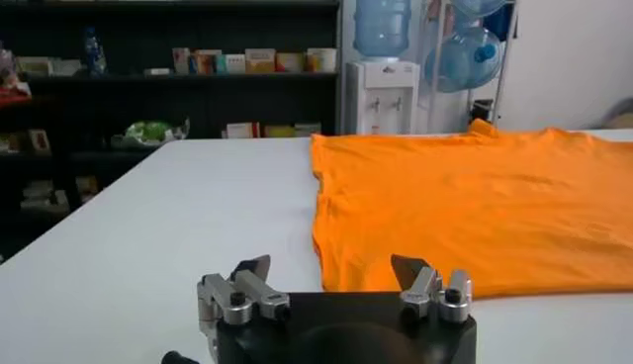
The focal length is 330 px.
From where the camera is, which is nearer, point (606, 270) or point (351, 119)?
point (606, 270)

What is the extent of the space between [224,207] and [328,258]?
0.164 meters

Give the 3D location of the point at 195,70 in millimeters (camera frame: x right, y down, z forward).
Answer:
(-659, -605, 1716)

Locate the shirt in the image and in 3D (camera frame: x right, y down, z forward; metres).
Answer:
(475, 209), at (0.174, 0.027, 0.361)

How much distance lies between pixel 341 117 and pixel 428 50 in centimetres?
55.5

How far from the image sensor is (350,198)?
1.272ft

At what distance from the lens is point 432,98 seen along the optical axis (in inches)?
63.37

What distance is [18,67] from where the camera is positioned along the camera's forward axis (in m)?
1.622

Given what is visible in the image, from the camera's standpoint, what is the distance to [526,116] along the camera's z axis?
6.696 ft

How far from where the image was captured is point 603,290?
243 millimetres

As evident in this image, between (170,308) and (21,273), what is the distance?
0.150m

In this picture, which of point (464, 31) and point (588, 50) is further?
point (588, 50)

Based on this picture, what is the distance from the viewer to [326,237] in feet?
0.998

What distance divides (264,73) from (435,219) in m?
1.410

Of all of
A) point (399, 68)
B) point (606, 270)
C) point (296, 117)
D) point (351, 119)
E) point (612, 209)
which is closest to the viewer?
point (606, 270)

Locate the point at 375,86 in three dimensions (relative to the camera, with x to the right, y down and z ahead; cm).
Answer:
(25.9, -45.5, 150.5)

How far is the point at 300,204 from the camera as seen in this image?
0.384 metres

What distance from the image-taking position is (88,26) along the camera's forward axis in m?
1.658
